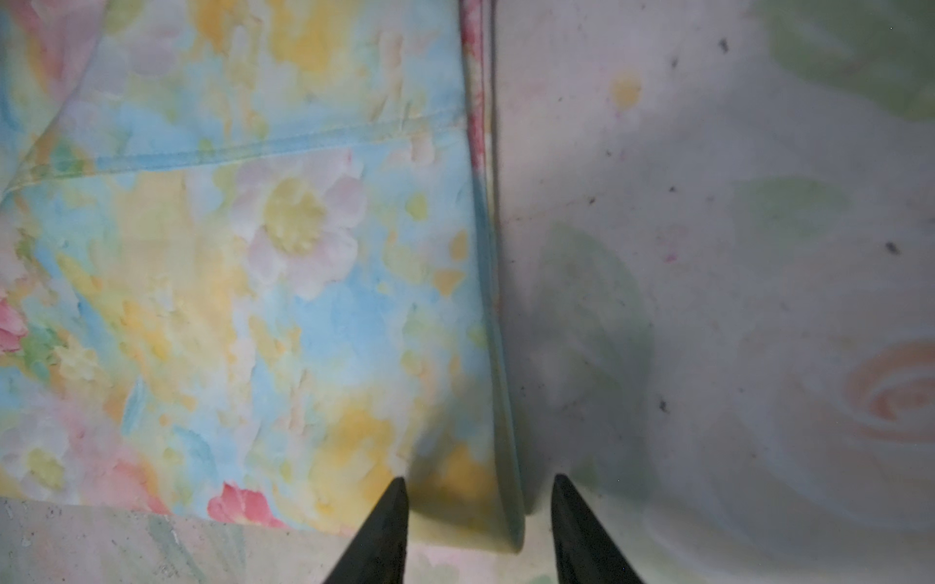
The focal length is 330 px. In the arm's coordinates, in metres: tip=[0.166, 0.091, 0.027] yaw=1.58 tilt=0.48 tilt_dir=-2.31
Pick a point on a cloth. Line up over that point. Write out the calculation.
Cloth: at (251, 357)
Where the gripper would land: (484, 468)
Offset right in the image ≈ -0.082 m
Offset up in the image ≈ 0.029 m
Image right, in the arm's axes = (cos(yaw), sin(yaw)) = (cos(1.58), sin(1.58)) = (-0.009, 1.000)
Image up, in the arm's axes = (-sin(yaw), cos(yaw)) = (-1.000, -0.009)
Move = offset right * image right + offset up * image up = -0.082 * (-0.009, 1.000) + 0.029 * (-1.000, -0.009) = (-0.028, -0.082) m
New position = tip + move = (0.166, 0.091) + (-0.028, -0.082) = (0.138, 0.009) m
Length of the move = sqrt((-0.028)^2 + (-0.082)^2) = 0.087 m
Lined up before the move (within 0.02 m)? 0.087 >= 0.02, so no
